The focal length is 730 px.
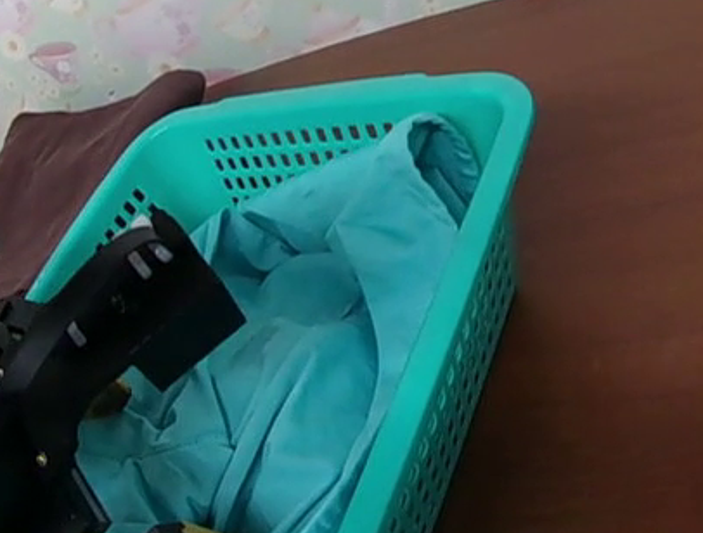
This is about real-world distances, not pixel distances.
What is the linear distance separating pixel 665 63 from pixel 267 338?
0.966 feet

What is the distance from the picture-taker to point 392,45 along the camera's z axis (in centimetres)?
57.9

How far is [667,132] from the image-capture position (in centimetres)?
38.1

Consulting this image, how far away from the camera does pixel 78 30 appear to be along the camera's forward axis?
0.67 meters

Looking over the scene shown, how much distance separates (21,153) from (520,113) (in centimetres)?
52.7

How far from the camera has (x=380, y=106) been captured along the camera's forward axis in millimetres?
339

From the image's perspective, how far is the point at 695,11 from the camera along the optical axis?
1.431 feet

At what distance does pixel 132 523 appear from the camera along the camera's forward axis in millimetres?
309

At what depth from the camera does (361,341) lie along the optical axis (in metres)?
0.33

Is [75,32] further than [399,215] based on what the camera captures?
Yes

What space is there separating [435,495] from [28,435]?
0.16 m

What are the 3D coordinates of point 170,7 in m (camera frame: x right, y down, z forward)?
(-0.174, -0.233, 0.629)

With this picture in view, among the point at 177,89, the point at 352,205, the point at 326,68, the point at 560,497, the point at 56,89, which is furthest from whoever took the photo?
the point at 56,89

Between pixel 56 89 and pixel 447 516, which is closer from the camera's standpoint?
pixel 447 516

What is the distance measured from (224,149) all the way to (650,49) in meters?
0.28

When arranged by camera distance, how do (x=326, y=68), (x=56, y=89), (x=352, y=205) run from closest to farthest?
(x=352, y=205), (x=326, y=68), (x=56, y=89)

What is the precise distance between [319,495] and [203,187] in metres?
0.22

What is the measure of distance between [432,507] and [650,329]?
127mm

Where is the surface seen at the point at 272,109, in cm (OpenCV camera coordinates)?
(-4.2, -8.0, 37.3)

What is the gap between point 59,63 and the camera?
0.70 m

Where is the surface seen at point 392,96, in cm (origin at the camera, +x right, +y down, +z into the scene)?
(1.8, -7.9, 33.3)

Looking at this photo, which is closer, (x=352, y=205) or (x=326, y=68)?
(x=352, y=205)

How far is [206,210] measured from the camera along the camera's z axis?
17.49 inches
